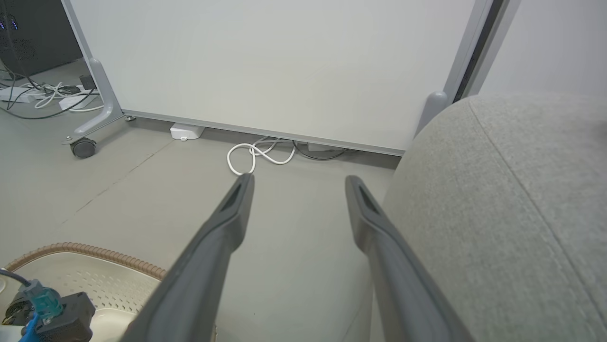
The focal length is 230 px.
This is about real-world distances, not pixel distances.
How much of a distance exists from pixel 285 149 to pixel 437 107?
1.387 feet

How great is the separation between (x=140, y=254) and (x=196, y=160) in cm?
30.1

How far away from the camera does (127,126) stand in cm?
82.1

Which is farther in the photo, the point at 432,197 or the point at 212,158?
the point at 212,158

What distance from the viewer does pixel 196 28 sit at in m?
0.541

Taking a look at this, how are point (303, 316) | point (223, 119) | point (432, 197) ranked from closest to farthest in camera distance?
point (432, 197), point (303, 316), point (223, 119)

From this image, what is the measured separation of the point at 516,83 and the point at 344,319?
55.9 centimetres

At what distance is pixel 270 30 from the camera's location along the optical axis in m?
0.504

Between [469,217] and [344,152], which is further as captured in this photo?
[344,152]

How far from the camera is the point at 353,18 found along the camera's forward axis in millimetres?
453

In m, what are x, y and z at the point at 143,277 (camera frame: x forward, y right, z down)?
(0.268, -0.185, 0.126)

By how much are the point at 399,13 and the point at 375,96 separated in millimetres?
165

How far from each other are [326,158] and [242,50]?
362 millimetres

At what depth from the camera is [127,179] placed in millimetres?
611

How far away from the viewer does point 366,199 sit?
9.1 cm

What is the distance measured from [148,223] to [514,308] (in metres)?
0.592

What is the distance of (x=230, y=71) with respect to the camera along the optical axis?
588mm

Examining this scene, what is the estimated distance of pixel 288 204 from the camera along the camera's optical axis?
1.828 feet

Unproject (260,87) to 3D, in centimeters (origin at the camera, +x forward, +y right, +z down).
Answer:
(59.5, -10.5, -21.2)

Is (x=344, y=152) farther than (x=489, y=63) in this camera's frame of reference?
Yes

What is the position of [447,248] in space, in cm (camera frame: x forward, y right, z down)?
(13.9, 9.0, 4.8)

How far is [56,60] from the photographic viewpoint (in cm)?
143.0

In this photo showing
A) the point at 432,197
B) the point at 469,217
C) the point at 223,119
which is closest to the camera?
the point at 469,217
